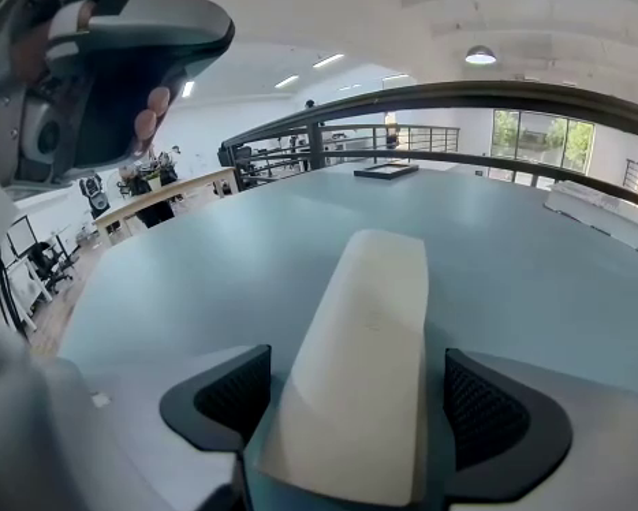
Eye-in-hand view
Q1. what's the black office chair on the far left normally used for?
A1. sitting on

Q2. Depth reading at the point at (485, 316)?
A2. I'd say 109 mm.

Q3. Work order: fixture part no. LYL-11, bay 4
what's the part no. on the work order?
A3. LYL-11

Q4. How far from the camera would you say the spot at (359, 358) is?
A4. Somewhere near 73 mm.

Q5. Distance of the point at (355, 287) from the lens?
A5. I'd estimate 98 mm.

Q6. which one is more distant the point at (224, 362) or the point at (429, 67)
A6. I'd go with the point at (429, 67).

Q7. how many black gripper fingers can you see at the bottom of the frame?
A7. two

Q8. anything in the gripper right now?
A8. A smooth, cream-coloured, elongated object is between the jaws, though it's not clear they're gripping it.

